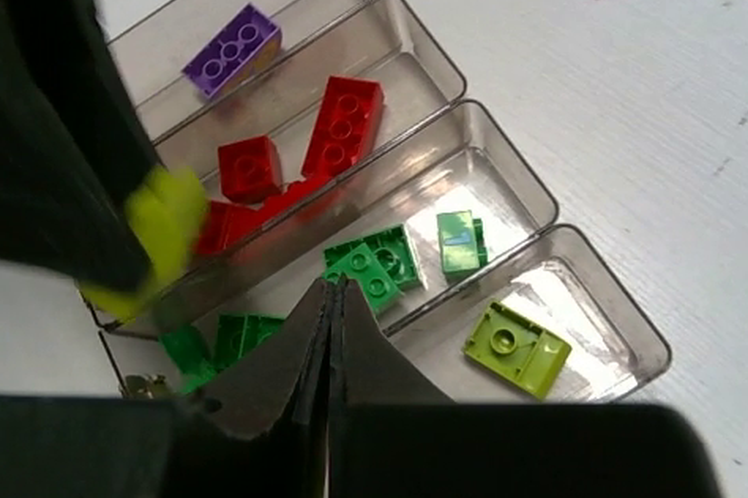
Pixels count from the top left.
1. In image terms, which way, right or left, should the gripper shift to go from the purple plastic brick located at (245, 46) over to the yellow-green lego located at (512, 345)?
right
2. If the purple plastic brick located at (245, 46) started tipping sideways toward the yellow-green lego located at (512, 345), which side of the purple plastic brick located at (245, 46), right or left as the camera sees it, would need a brace?
right
